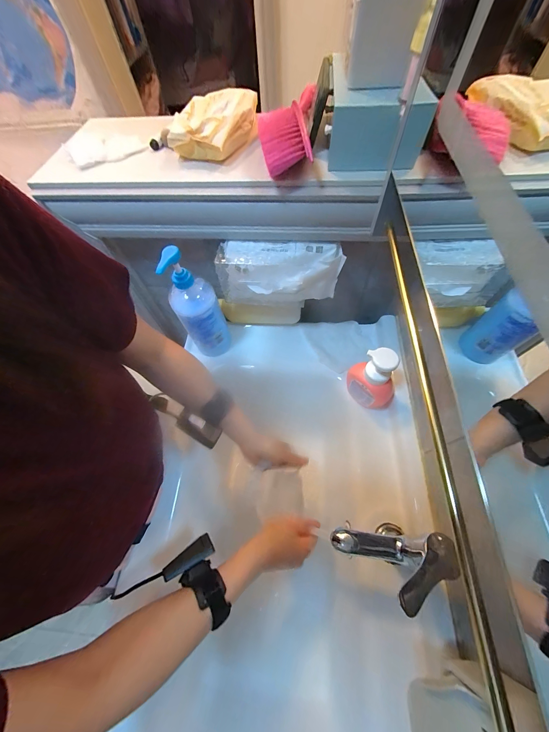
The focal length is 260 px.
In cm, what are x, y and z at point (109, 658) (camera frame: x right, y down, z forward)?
(-15.6, 27.6, 24.8)

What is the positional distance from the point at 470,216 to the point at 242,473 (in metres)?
0.62

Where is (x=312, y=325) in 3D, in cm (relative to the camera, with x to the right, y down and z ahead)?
(9.2, -9.8, 63.8)

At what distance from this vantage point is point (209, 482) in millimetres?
535

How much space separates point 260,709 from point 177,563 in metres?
0.32

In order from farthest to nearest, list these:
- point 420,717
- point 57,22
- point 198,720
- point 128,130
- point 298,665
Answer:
point 57,22 → point 128,130 → point 298,665 → point 198,720 → point 420,717

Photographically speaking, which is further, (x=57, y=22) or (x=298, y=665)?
(x=57, y=22)

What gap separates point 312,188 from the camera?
0.42 metres

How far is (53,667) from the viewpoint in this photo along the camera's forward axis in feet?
0.76

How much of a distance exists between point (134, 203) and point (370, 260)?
17.89 inches

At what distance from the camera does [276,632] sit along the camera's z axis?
51.4cm

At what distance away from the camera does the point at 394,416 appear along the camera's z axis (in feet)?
1.67

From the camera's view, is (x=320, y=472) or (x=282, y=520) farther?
(x=320, y=472)

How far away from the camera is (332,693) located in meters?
0.44

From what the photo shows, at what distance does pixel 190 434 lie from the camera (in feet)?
1.29

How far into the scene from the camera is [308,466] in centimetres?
58.5

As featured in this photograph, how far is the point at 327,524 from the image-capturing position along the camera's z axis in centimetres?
51.2

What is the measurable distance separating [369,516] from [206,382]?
1.251ft

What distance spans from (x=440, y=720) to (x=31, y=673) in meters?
0.38

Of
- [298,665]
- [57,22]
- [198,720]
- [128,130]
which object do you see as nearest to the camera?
[198,720]

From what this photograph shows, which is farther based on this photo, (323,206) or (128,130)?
(128,130)

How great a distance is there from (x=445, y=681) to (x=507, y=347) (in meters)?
0.53

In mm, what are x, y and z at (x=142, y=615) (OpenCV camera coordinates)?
(-147, 278, 291)
